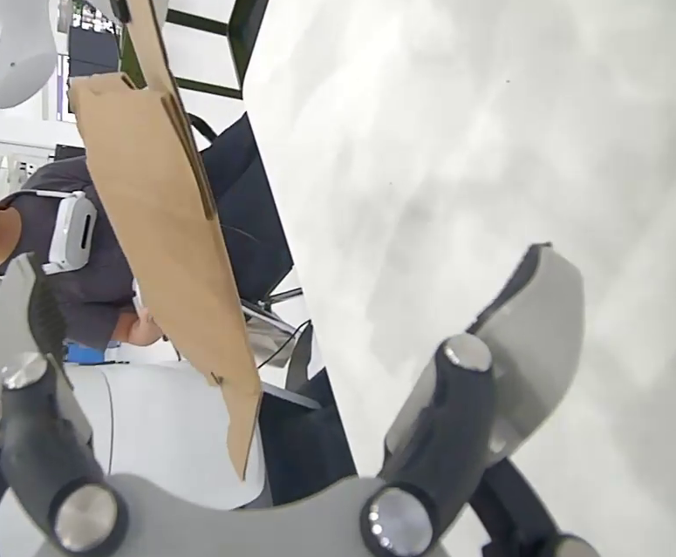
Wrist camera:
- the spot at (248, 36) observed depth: 93.2 cm
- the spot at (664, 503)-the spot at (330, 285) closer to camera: The spot at (664, 503)
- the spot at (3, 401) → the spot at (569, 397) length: 24.4 cm
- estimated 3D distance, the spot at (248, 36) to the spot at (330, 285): 81.0 cm
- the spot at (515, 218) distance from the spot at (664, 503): 14.8 cm
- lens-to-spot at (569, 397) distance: 23.3 cm
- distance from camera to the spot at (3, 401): 7.0 cm
